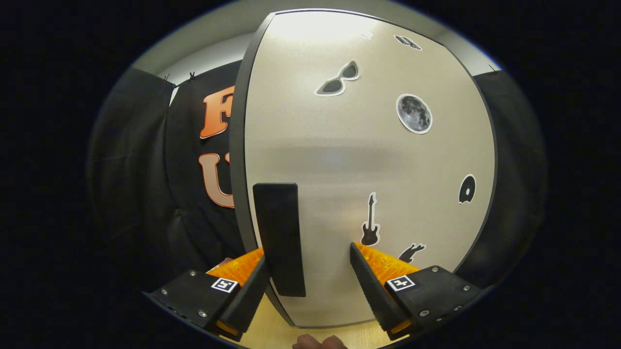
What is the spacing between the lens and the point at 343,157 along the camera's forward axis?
13.4 cm

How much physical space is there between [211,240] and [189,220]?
0.588 ft

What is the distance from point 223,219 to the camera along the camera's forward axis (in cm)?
65.6

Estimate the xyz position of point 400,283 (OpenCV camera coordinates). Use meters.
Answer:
(0.051, 0.070, 0.065)

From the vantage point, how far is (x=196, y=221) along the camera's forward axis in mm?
655

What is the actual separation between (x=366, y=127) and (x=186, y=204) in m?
0.937

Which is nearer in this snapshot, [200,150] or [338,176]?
[338,176]

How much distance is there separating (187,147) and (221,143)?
0.246 meters

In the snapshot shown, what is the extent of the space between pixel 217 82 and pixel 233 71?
112 mm

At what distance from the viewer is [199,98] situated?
0.595 metres

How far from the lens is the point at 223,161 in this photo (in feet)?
2.036

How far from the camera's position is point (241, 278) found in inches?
3.22

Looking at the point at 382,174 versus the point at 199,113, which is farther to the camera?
the point at 199,113

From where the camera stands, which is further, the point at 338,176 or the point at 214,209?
the point at 214,209

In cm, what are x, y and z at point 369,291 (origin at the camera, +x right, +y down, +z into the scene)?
(3.9, 9.1, 8.3)

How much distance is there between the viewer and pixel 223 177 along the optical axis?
0.628 m

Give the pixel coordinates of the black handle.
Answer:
(280, 237)

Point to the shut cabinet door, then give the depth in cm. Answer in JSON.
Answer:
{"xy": [368, 159], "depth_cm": 13.5}

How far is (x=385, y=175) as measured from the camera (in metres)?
0.138
